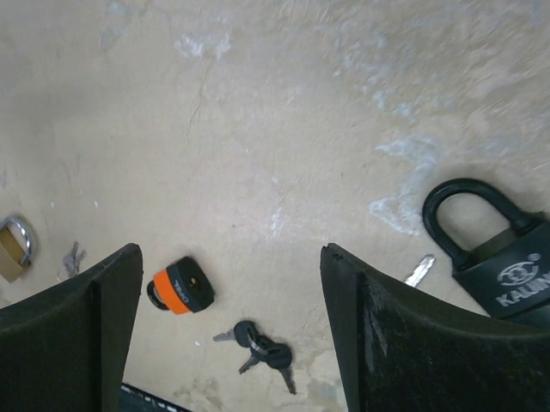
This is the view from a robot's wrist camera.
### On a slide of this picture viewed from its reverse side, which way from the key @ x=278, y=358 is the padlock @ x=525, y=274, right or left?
left

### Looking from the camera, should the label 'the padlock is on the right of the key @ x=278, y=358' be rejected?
no

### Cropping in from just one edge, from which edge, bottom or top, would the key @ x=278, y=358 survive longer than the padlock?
top

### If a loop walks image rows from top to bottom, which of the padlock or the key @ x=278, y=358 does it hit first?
the padlock

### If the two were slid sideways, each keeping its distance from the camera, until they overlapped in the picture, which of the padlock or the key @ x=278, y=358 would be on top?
the padlock

